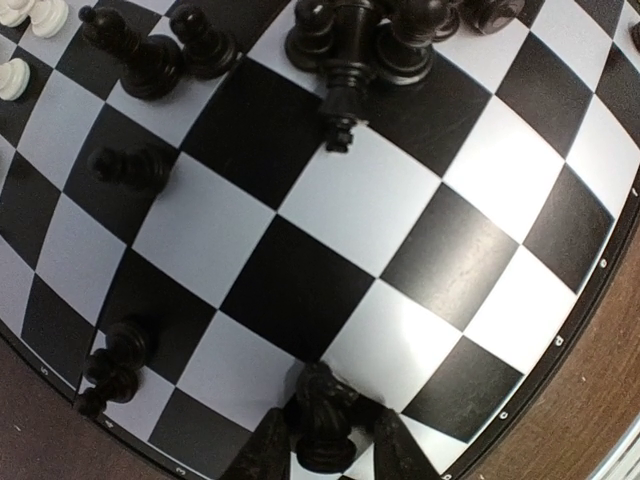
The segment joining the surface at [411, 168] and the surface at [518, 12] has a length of 6.1 centimetres.
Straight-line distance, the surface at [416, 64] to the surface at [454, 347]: 7.8 centimetres.
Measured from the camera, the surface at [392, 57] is 7.1 centimetres away.
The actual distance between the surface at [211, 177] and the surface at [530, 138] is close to 9.2 centimetres.
